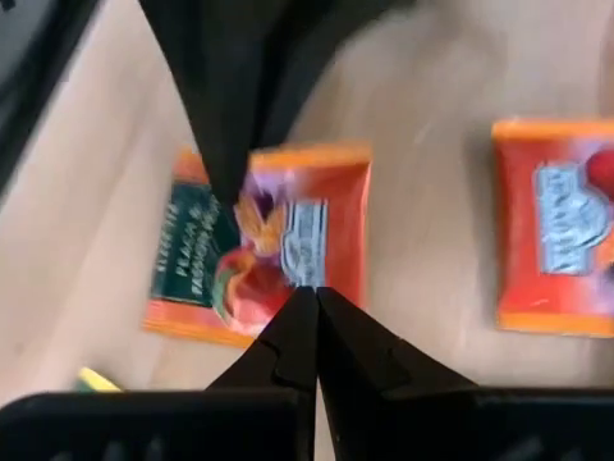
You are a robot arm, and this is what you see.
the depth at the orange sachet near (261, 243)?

The camera is 12.5cm from the orange sachet near (261, 243).

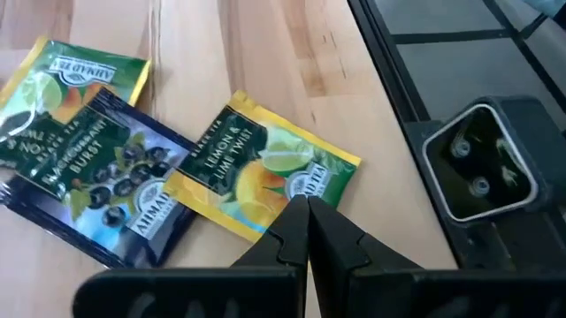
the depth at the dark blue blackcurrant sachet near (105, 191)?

The camera is 12.5cm from the dark blue blackcurrant sachet near (105, 191).

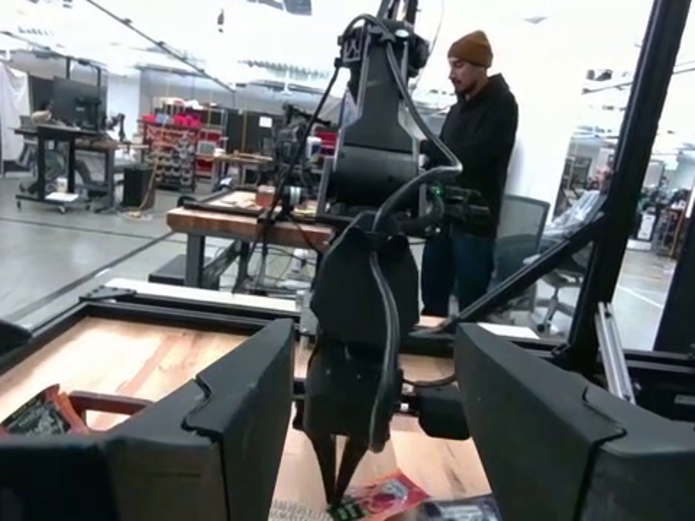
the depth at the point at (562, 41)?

The camera is 424.0cm from the point at (562, 41).

